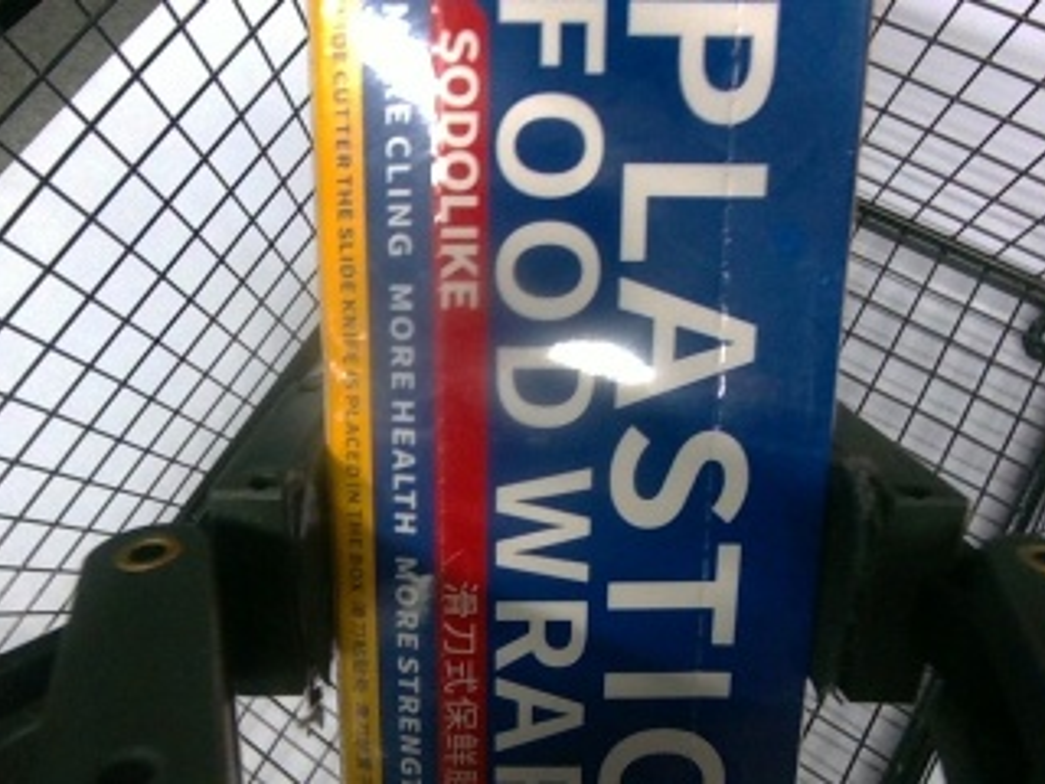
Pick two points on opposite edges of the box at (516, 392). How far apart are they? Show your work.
True span ≈ 4.5 cm
Edges: (324, 392), (834, 392)
Span in the image = 834 - 324 = 510 px
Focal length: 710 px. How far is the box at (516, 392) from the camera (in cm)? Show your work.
Distance from the camera = focal length × true span / span in the image = 710 × 4.5 / 510 = 6.3 cm
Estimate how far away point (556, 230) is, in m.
0.058
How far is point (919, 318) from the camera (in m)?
0.213
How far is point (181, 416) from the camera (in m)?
0.233
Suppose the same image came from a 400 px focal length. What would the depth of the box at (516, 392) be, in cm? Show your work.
Distance from the camera = focal length × true span / span in the image = 400 × 4.5 / 510 = 3.5 cm
